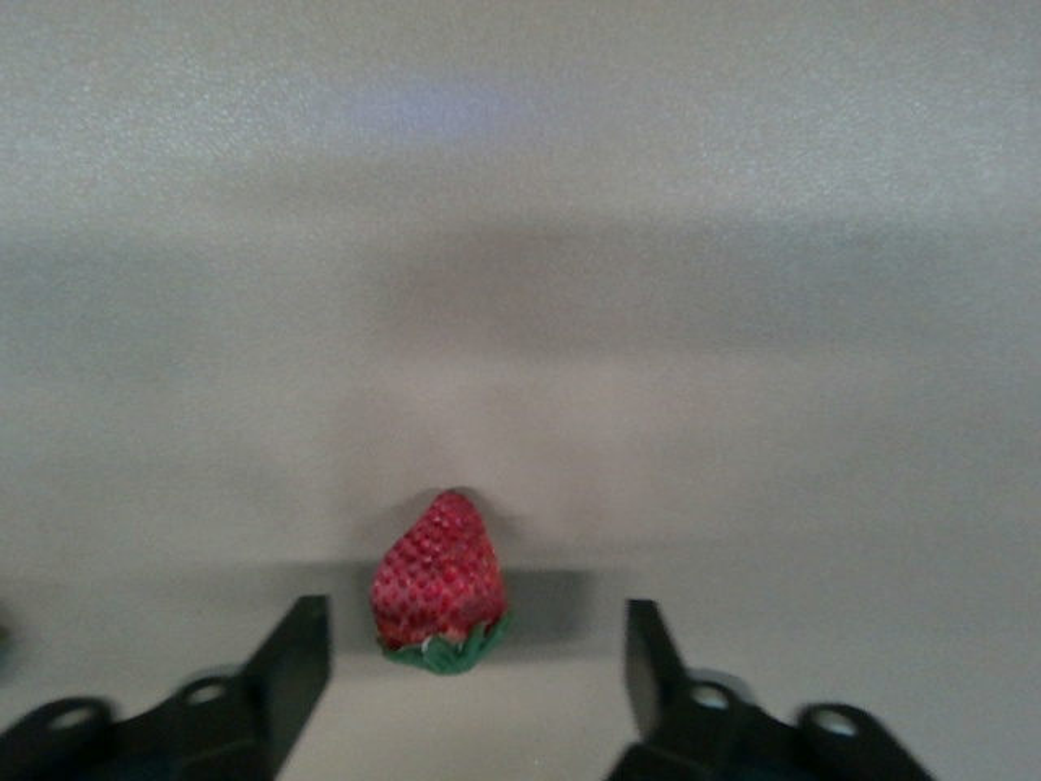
Question: Hey, how wide's the strawberry seen at (x=439, y=589)? [cm] Leave out the unit.
Answer: 3

Question: What depth does the camera see the strawberry seen at (x=439, y=589) at? [cm] Leave out the unit.
Answer: 14

